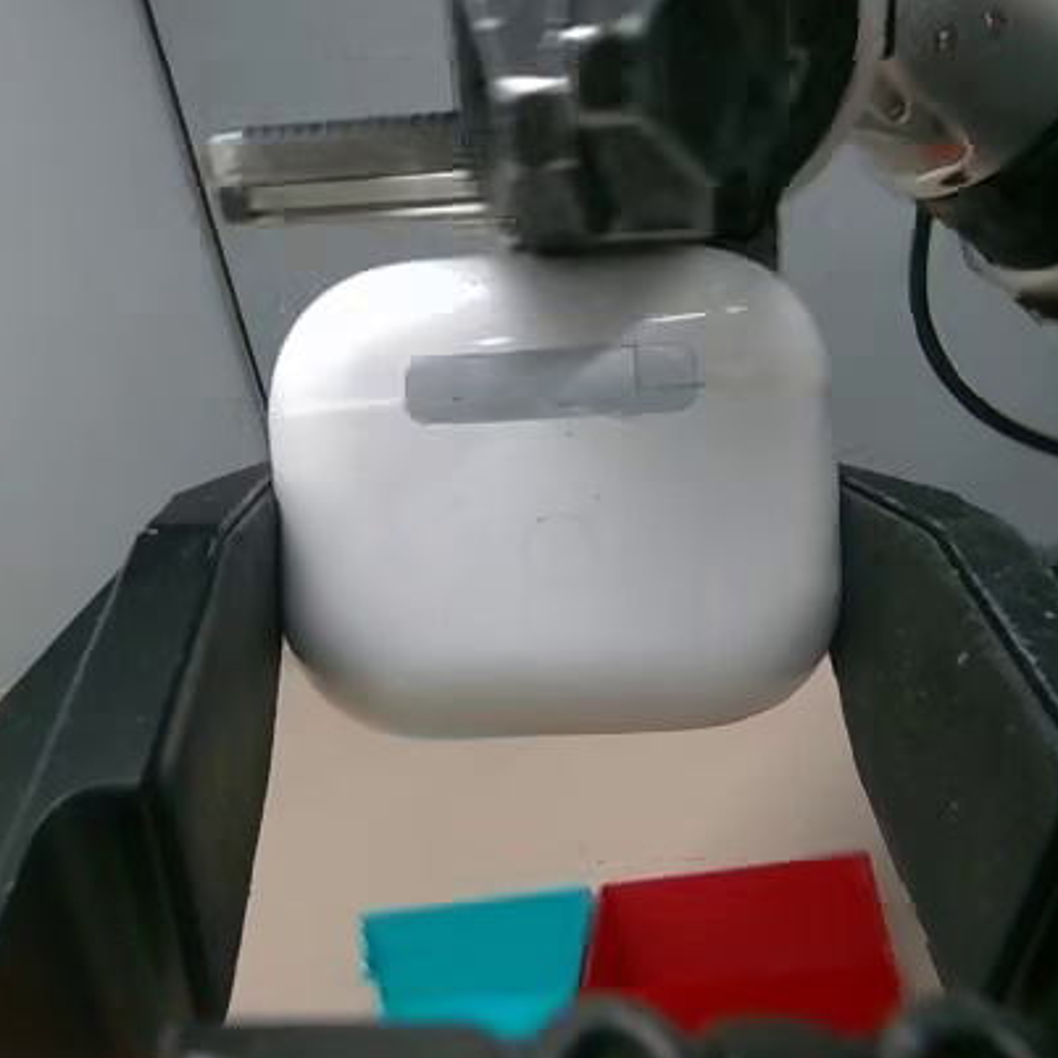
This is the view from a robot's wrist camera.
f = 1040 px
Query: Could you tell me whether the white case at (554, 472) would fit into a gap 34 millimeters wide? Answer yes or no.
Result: No.
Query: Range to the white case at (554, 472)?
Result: 8.9 centimeters.
